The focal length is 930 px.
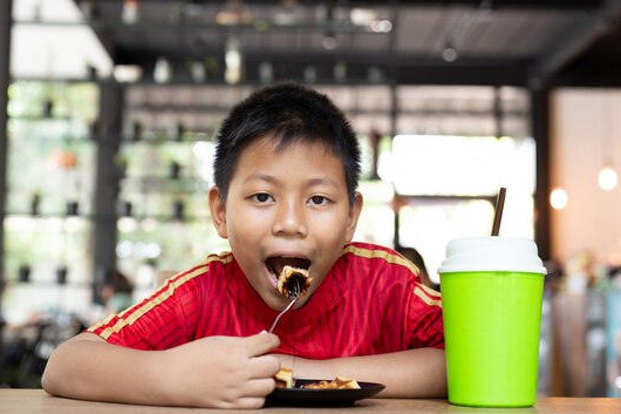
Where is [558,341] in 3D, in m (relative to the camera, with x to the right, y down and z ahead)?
(1.93, 1.05, 7.27)

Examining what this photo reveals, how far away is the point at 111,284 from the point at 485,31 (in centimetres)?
482

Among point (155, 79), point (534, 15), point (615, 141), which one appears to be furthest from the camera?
point (615, 141)

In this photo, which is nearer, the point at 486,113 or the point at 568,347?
the point at 568,347

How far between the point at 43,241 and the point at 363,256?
633 centimetres

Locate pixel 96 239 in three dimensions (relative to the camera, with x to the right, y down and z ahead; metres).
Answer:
(-1.79, 0.27, 7.74)

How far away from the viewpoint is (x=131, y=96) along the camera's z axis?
29.4 ft

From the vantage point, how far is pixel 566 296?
704cm

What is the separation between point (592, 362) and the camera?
6233mm

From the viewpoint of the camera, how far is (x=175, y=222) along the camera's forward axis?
704 centimetres

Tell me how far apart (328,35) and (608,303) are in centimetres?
258

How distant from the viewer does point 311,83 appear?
21.4 feet

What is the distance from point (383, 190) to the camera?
6854mm

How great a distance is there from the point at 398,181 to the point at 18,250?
4.96 m

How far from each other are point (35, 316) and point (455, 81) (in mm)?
6022

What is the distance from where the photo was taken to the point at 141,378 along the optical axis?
896 millimetres

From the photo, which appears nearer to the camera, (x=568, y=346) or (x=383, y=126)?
(x=568, y=346)

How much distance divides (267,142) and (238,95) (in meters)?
6.12

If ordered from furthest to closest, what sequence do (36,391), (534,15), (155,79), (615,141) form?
(615,141)
(534,15)
(155,79)
(36,391)

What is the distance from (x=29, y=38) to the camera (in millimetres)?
8070

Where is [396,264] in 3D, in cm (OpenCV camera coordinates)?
(13, 8, 137)

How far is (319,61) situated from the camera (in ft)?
33.8

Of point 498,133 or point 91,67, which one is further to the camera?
point 498,133
